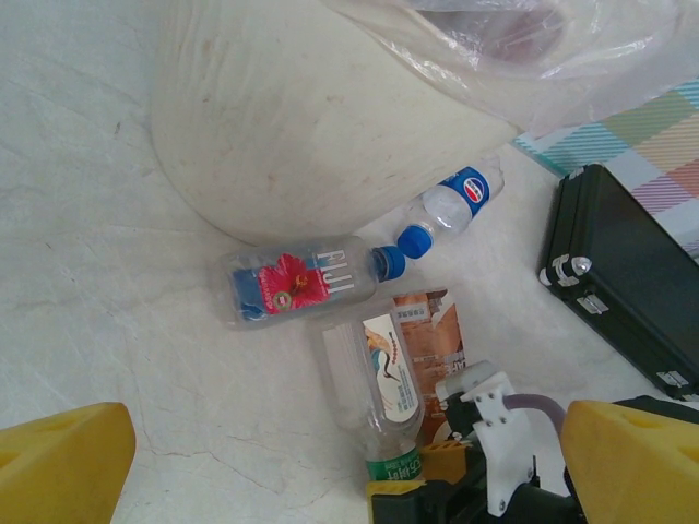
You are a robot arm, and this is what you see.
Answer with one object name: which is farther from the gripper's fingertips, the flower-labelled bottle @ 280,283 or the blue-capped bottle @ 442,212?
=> the blue-capped bottle
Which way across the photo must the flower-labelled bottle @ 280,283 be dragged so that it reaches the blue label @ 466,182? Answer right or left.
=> right
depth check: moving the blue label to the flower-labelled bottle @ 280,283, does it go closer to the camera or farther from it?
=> closer
